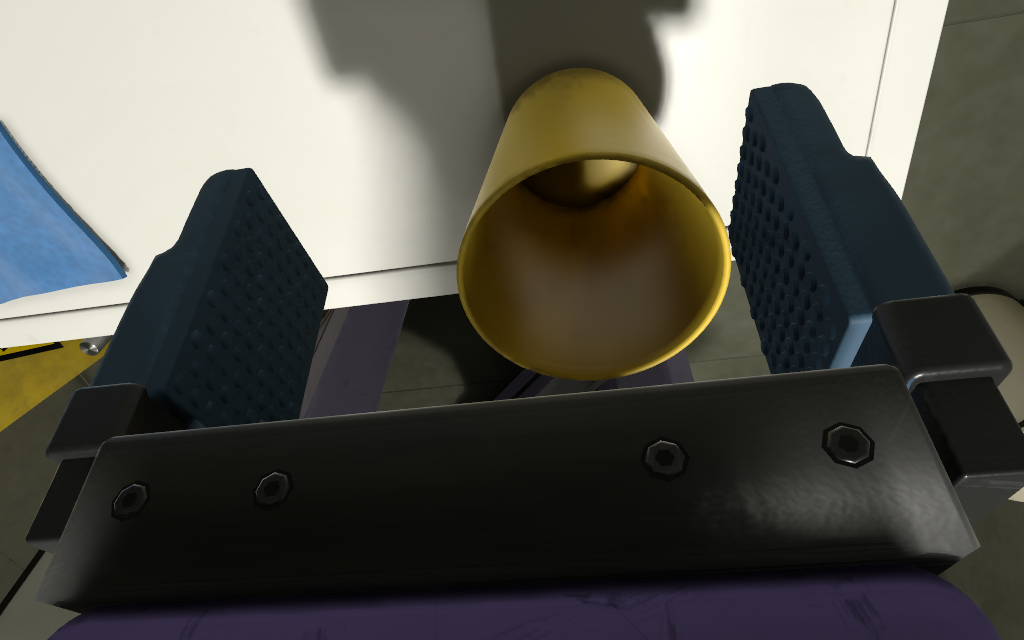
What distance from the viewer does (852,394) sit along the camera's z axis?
6.3cm

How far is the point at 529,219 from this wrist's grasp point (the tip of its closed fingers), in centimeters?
11.2

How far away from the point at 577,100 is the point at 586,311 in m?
0.068

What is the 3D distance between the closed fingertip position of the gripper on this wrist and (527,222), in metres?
0.109

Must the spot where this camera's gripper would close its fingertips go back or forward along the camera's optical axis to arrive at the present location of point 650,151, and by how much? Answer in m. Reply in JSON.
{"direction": "forward", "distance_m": 0.021}

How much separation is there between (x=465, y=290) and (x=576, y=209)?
0.103 metres

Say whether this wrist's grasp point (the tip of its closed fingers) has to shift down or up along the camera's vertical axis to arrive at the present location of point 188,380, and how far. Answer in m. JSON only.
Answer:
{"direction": "down", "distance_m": 0.034}

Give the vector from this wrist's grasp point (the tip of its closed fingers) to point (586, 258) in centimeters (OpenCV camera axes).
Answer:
(3.0, 0.2, 10.1)

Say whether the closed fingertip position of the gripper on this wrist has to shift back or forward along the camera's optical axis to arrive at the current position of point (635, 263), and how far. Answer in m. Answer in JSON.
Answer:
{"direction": "forward", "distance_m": 0.087}

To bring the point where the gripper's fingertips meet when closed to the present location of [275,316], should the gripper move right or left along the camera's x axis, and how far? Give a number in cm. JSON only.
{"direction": "left", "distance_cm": 4.6}

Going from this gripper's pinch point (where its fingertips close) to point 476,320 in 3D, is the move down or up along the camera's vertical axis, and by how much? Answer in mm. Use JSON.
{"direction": "down", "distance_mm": 25}

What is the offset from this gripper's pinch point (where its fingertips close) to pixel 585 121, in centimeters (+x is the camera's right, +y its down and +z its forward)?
(2.1, -2.9, 3.6)

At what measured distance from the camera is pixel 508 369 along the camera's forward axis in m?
1.475

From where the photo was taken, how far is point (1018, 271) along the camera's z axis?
1250 mm

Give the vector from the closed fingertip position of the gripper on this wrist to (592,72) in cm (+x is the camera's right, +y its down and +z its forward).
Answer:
(3.1, -6.5, 9.0)

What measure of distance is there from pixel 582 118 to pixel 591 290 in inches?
2.64

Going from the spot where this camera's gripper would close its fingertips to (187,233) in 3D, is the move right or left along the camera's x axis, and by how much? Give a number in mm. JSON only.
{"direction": "left", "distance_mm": 57}

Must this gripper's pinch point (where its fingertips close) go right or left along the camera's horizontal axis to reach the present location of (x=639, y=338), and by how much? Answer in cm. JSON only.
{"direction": "right", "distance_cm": 4.2}

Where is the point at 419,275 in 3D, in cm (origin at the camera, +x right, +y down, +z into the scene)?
(-4.4, -2.1, 29.0)

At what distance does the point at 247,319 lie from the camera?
0.370 ft
